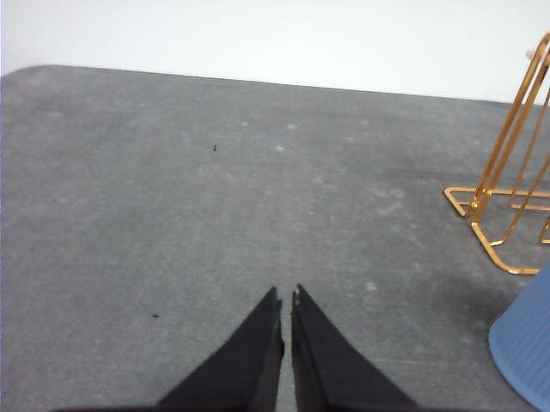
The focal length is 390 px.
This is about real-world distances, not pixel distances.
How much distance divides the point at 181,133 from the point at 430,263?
1.062ft

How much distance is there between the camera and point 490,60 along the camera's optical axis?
2.223ft

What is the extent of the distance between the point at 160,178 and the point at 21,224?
122 mm

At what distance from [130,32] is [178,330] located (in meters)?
0.574

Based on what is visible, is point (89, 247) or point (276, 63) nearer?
point (89, 247)

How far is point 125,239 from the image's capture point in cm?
30.6

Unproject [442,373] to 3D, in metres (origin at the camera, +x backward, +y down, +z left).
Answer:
(-0.235, 0.101, -0.093)

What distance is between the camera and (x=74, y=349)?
0.222 m

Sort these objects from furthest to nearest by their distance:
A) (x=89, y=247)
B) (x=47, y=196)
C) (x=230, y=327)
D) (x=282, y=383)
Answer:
(x=47, y=196) > (x=89, y=247) > (x=230, y=327) > (x=282, y=383)

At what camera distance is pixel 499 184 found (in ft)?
1.470

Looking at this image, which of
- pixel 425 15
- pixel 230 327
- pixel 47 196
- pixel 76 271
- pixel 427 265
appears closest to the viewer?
pixel 230 327

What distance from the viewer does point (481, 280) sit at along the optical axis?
308 mm

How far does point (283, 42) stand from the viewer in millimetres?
657

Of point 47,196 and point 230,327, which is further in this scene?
point 47,196

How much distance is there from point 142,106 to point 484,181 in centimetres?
43.8

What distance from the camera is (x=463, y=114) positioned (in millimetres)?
645

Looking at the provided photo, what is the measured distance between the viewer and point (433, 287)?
29.6cm

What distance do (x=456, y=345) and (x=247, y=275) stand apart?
0.483ft

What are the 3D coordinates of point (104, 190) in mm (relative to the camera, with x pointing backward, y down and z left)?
(-359, -13, 166)

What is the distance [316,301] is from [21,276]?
200 mm

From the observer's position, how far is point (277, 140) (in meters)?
0.492

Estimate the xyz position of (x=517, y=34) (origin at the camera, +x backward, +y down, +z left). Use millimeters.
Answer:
(-654, -286, -387)

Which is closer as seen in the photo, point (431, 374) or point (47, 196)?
point (431, 374)
